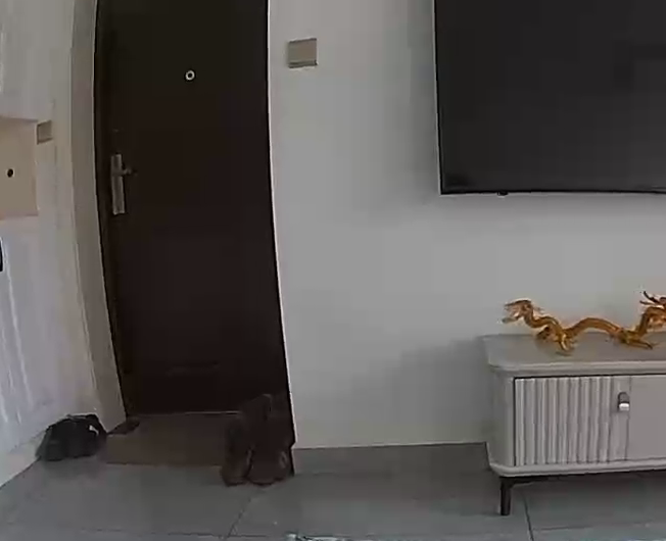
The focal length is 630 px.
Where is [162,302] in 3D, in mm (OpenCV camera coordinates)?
(-724, 113, 2602)

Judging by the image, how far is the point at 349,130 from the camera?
1.768m

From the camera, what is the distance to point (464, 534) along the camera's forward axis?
1.421 m

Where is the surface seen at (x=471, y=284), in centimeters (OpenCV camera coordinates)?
(38.1, 3.6, 170.9)

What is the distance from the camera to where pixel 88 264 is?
2585mm

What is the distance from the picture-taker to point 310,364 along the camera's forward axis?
1873 millimetres

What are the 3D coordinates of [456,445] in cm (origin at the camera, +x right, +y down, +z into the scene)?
(35.9, 51.6, 177.6)

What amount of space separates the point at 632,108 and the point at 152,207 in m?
1.876

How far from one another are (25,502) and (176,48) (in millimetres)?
1833

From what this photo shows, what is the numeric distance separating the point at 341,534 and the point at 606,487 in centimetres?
74.7

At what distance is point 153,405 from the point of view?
2.671 meters

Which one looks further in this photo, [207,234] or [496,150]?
[207,234]

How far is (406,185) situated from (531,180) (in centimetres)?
34.5

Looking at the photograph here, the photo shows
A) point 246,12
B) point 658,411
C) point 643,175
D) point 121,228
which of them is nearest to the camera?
point 658,411

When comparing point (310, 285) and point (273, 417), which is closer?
point (310, 285)

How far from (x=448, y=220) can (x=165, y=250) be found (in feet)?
4.388

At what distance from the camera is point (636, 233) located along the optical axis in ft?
5.250

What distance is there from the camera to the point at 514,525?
1.422m

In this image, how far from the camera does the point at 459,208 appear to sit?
5.574ft

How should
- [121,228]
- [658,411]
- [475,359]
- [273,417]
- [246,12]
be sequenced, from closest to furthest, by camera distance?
[658,411] < [475,359] < [273,417] < [246,12] < [121,228]

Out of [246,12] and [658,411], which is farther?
[246,12]

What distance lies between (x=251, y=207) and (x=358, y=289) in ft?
2.705

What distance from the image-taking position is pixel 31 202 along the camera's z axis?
2.415 m
